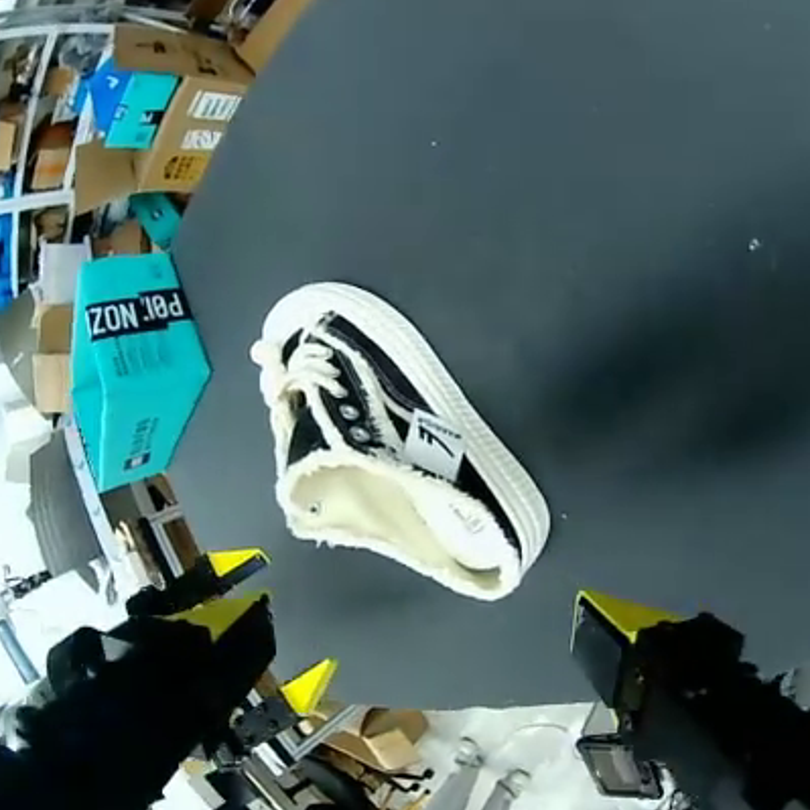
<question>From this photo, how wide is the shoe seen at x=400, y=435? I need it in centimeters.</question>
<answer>14.1</answer>
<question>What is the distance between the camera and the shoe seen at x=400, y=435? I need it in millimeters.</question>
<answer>245</answer>
